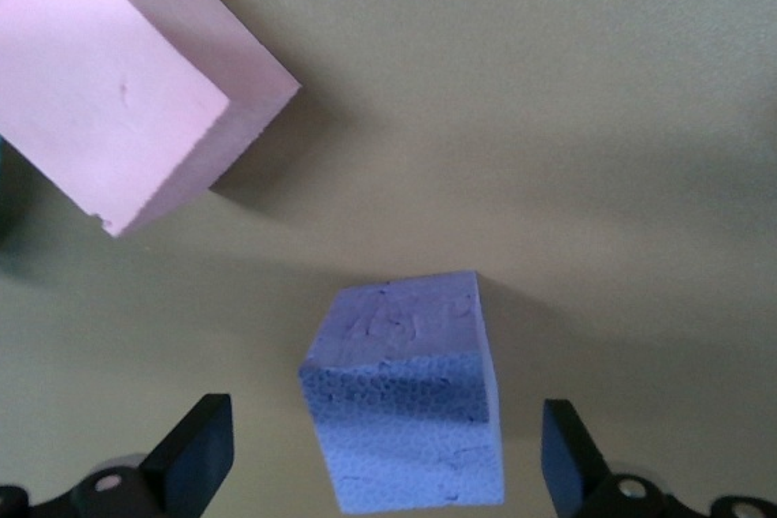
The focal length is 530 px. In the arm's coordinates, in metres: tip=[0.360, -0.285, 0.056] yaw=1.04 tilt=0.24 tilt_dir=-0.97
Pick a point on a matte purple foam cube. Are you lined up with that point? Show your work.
Matte purple foam cube: at (406, 391)
Where the gripper would land: (390, 414)
Error right in the image ~ 0.005 m
Error up in the image ~ 0.009 m
Image right, in the arm's axes = (cos(yaw), sin(yaw)) = (cos(1.04), sin(1.04)) = (0.506, 0.862)
Image up, in the arm's axes = (-sin(yaw), cos(yaw)) = (-0.862, 0.506)
Move = error right * image right + error up * image up = 0.005 * (0.506, 0.862) + 0.009 * (-0.862, 0.506) = (-0.005, 0.009) m
Goal = tip + move = (0.360, -0.285) + (-0.005, 0.009) = (0.355, -0.276) m
Distance to move = sqrt((-0.005)**2 + 0.009**2) = 0.010 m
Lined up (within 0.02 m)? 0.010 < 0.02, so yes
